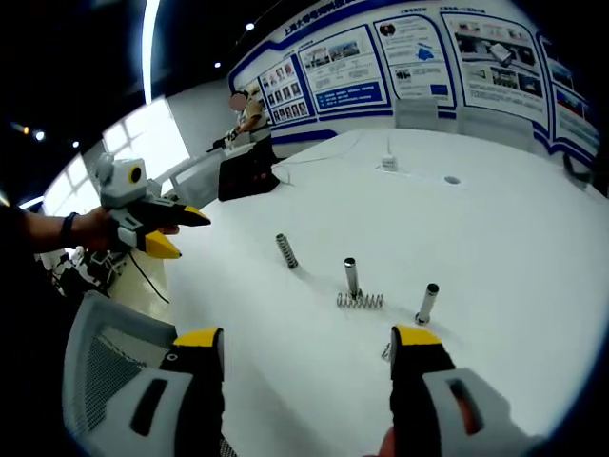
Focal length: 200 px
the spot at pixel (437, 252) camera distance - 235 millimetres
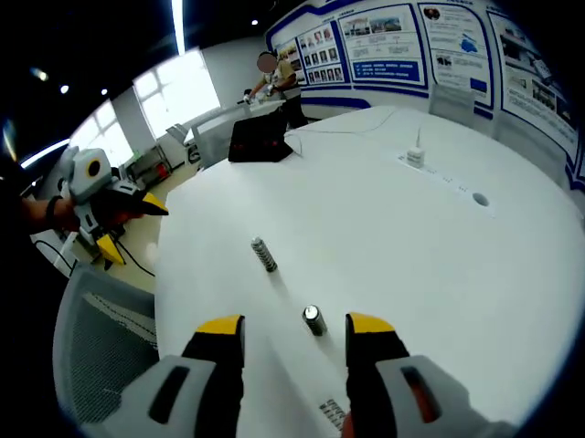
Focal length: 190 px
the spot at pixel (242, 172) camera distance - 509 millimetres
